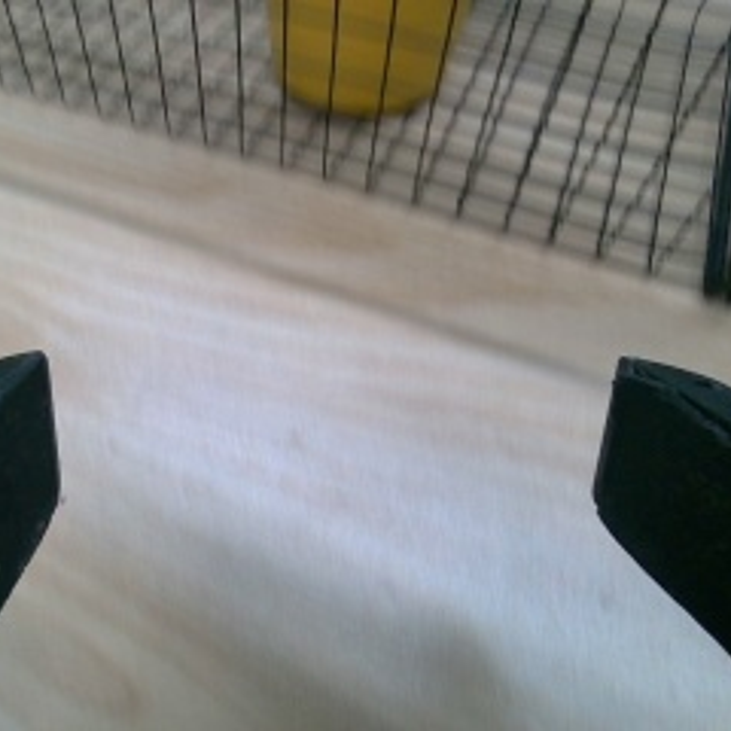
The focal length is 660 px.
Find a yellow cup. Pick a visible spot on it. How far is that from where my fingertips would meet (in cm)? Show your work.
Where the fingertips would meet: pixel (322, 403), depth: about 11.2 cm
Yellow cup: pixel (345, 53), depth: about 19.7 cm
Ahead = object depth - fingertip depth = 19.7 - 11.2 = 8.5 cm
Right of the fingertips: about 1.4 cm
Down from the fingertips: about -9.9 cm
Straight-line distance = sqrt(ahead^2 + right^2 + down^2) = sqrt(8.5^2 + 1.4^2 + (-9.9)^2) = 13.1 cm
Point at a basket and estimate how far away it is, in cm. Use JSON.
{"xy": [641, 132], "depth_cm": 20.7}
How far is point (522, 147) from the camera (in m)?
0.204
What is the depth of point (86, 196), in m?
0.195
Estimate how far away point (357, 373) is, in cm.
15.7
